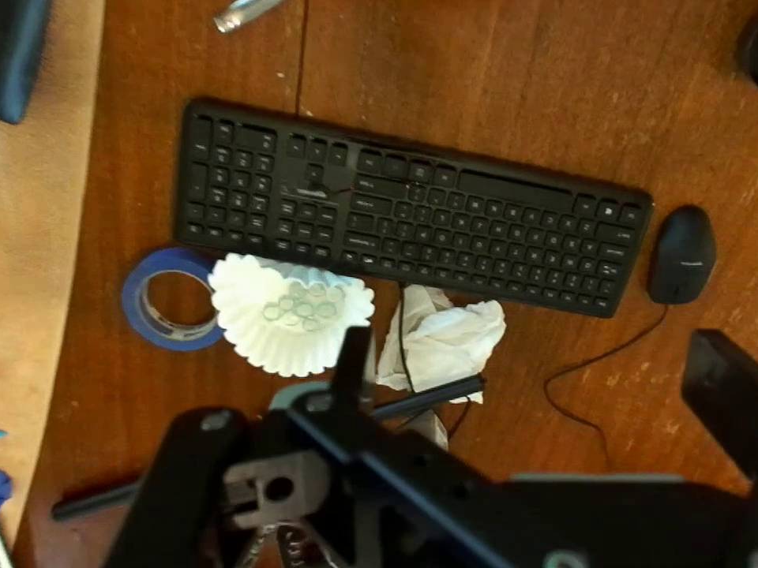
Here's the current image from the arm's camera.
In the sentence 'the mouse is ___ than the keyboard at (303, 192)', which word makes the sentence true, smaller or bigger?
smaller
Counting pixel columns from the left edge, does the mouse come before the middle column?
no
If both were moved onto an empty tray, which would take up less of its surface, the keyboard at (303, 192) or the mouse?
the mouse
